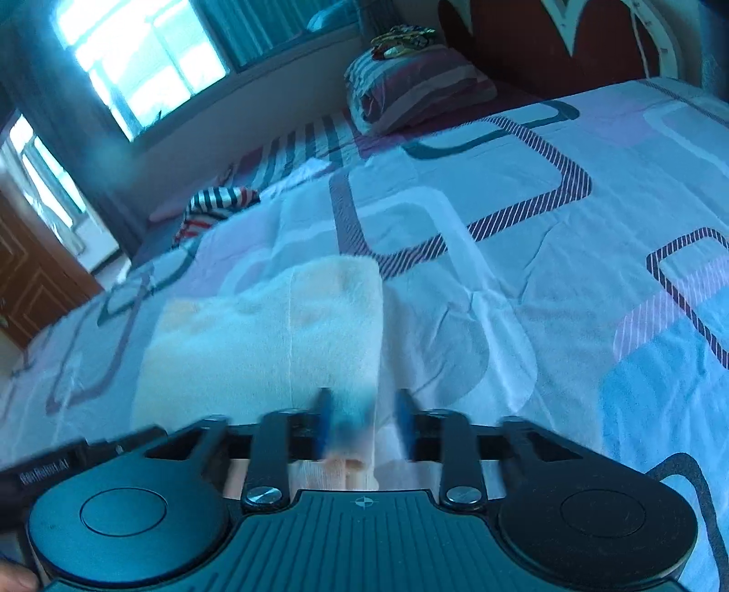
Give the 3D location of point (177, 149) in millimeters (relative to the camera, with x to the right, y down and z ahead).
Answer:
(-1087, -955, 1588)

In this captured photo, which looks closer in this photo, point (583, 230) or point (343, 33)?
point (583, 230)

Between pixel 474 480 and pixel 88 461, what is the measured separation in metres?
0.189

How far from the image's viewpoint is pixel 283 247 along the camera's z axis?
34.4cm

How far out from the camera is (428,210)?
29.5 centimetres

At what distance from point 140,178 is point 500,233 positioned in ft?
7.145

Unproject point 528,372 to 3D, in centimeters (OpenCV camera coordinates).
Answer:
(9.2, 3.3, 17.3)

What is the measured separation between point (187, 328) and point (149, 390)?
0.061 meters

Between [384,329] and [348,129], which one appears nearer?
[384,329]

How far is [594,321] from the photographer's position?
0.172 m

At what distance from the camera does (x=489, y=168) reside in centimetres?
30.4

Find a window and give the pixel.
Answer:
(137, 59)

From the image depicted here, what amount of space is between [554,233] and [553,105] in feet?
0.964

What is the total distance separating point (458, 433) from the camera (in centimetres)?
8.1

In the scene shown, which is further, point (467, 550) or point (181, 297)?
point (181, 297)

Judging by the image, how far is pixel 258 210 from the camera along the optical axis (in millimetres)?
432

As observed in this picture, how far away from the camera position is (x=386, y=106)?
106.2 cm

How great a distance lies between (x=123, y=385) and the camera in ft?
1.024
